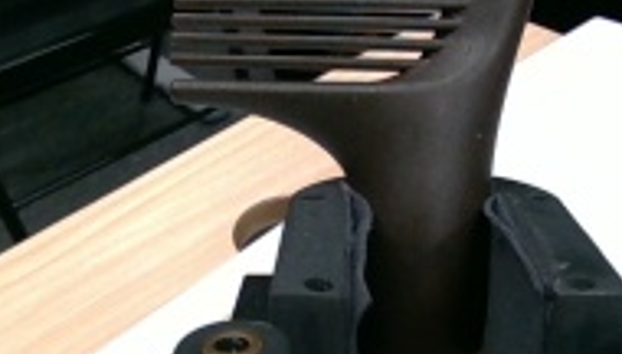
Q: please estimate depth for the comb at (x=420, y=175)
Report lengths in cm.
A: 9.7 cm
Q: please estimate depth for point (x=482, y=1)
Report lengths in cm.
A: 9.7 cm
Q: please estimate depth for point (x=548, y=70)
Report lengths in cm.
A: 38.9 cm
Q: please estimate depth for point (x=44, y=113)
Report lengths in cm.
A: 154.1 cm
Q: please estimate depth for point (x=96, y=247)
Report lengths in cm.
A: 33.5 cm
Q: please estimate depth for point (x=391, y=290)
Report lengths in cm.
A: 9.9 cm
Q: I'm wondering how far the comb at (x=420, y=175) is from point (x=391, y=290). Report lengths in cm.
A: 1.7 cm
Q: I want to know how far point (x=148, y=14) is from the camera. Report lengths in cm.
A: 101.6 cm
